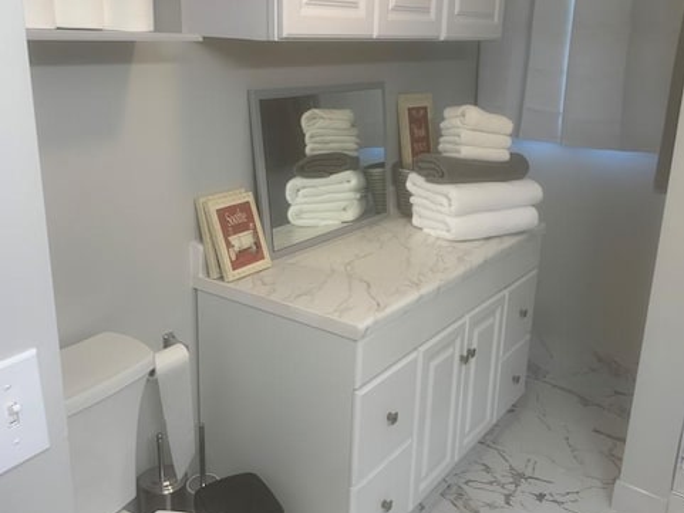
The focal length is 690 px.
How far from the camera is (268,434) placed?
5.86 feet

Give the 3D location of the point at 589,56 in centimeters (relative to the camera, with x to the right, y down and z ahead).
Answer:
(92, -74, 251)

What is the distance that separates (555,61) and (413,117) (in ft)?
2.02

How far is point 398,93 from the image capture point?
245cm

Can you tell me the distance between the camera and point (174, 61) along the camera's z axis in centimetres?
164

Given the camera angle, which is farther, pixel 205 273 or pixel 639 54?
pixel 639 54

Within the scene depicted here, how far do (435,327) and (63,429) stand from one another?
1205mm

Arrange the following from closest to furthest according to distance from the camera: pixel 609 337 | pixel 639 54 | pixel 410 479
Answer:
pixel 410 479, pixel 639 54, pixel 609 337

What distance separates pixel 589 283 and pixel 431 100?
40.7 inches

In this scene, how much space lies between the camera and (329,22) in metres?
1.62

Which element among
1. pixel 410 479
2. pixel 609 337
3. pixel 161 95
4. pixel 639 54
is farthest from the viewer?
pixel 609 337

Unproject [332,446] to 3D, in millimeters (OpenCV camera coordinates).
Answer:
(-23, 453, 1660)

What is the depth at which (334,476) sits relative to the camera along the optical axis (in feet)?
5.50

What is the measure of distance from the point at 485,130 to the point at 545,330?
118 centimetres

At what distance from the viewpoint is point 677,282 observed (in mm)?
1902

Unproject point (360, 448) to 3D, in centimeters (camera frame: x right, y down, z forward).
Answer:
(4, 45, 165)

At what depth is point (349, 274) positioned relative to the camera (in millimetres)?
1833

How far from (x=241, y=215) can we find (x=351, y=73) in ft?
2.26

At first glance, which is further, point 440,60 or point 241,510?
point 440,60

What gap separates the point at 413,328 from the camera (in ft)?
5.73

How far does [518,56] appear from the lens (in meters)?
2.69

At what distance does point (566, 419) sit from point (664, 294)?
903 mm

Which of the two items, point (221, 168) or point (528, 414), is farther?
point (528, 414)
